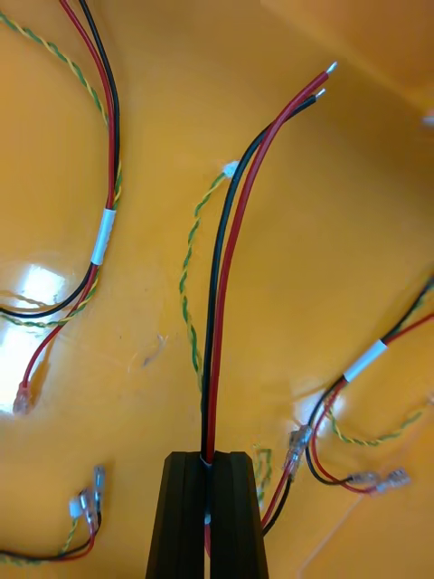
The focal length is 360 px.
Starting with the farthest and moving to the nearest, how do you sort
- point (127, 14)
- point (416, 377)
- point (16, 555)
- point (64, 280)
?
point (16, 555) > point (416, 377) > point (64, 280) > point (127, 14)

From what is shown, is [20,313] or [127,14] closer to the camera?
[127,14]

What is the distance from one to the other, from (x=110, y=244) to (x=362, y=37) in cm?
11.9

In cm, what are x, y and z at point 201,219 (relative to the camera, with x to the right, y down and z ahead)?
(-0.3, -2.9, 14.7)

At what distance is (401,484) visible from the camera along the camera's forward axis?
0.18m

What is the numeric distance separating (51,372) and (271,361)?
0.10m

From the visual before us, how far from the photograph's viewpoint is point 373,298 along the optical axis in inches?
6.31

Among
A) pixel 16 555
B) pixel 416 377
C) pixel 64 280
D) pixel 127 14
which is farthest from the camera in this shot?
pixel 16 555

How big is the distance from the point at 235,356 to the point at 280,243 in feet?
0.18

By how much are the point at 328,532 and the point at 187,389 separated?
12.5 cm

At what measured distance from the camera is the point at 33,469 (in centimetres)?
18.1

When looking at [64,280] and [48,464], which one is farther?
[48,464]

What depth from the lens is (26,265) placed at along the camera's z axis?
14.9cm

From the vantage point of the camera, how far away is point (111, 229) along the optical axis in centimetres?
14.5

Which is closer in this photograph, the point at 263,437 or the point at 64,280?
the point at 64,280

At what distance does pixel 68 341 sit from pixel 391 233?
0.491ft

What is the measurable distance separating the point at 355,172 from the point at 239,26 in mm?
70

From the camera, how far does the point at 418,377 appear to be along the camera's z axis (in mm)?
173

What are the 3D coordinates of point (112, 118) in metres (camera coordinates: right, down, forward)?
(-0.035, -0.062, 0.130)

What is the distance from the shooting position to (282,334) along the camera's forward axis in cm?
16.4

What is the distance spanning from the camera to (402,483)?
0.18 metres

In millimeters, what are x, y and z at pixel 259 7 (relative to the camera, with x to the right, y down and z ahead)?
(18, -100, 126)

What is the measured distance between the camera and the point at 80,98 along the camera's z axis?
13.1 cm
